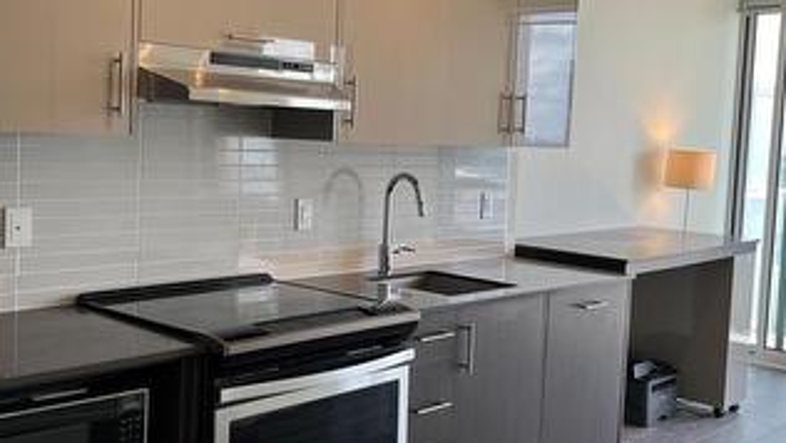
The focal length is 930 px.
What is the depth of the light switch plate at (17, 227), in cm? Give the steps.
Endpoints: (17, 207), (17, 248)
Physical size ≈ 11.4 cm
Size in pixels = 248 − 207 = 41 px
Distance = focal length × physical size ÷ size in pixels = 930 × 11.4 ÷ 41 = 258.6 cm
